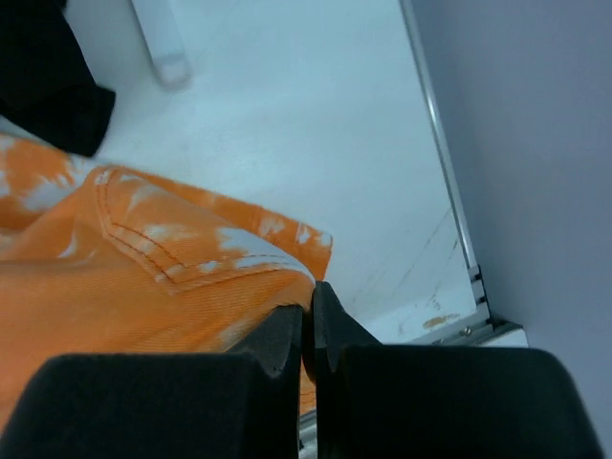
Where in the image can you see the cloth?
(116, 287)

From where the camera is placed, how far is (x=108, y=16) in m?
0.340

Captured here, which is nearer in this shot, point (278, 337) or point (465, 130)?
point (278, 337)

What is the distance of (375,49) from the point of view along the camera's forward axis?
408mm

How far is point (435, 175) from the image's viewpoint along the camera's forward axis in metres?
0.426

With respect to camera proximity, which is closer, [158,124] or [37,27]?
[37,27]

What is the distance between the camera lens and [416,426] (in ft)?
0.100

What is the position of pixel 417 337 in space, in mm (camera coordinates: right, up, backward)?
(120, -118, -423)

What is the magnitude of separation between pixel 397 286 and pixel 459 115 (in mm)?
212

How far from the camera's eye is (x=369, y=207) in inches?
16.00

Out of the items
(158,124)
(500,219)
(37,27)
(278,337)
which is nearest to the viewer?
(278,337)

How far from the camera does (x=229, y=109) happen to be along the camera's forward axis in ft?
1.209

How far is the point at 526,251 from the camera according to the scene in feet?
1.341

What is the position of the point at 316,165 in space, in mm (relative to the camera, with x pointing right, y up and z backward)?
(6, 69, -391)

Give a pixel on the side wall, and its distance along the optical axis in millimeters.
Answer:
[535,143], 356 millimeters

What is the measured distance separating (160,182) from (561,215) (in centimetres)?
38.0

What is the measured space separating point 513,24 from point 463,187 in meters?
0.185

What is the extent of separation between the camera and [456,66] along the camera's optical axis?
41.8cm

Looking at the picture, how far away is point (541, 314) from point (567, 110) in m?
0.223
